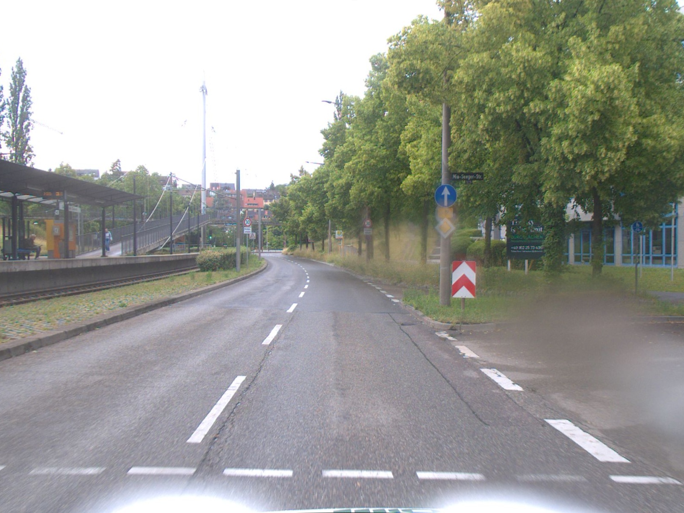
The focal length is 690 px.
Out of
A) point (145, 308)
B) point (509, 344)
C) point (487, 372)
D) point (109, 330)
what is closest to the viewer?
point (487, 372)

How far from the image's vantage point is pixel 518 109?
594 inches

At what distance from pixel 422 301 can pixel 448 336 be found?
655cm

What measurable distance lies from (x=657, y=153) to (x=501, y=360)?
7993mm

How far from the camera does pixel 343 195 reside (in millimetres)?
43987

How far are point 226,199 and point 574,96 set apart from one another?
94.1 feet

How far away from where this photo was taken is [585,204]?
28272 millimetres

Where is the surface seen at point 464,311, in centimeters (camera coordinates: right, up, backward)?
(301, -127, -1696)

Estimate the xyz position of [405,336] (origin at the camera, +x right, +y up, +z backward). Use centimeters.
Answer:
(127, -153, -1383)

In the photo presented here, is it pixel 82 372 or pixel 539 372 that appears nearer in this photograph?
pixel 82 372

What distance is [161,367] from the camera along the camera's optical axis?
30.6 feet

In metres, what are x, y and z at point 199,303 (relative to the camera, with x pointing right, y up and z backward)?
(-4.19, -1.32, -20.34)

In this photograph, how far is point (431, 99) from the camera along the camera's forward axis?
16.9 meters

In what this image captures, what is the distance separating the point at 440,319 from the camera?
1519cm

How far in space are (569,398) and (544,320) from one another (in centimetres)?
734

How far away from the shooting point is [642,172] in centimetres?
1583

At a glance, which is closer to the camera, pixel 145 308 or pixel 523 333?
pixel 523 333

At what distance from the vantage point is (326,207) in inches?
2040

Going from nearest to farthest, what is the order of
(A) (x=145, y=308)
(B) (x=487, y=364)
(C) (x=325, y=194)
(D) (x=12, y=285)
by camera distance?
(B) (x=487, y=364)
(A) (x=145, y=308)
(D) (x=12, y=285)
(C) (x=325, y=194)

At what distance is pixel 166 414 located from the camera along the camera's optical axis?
6.76 metres

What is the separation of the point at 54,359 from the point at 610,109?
10793 mm

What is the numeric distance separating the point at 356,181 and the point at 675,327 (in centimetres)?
2332

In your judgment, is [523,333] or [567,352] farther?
[523,333]
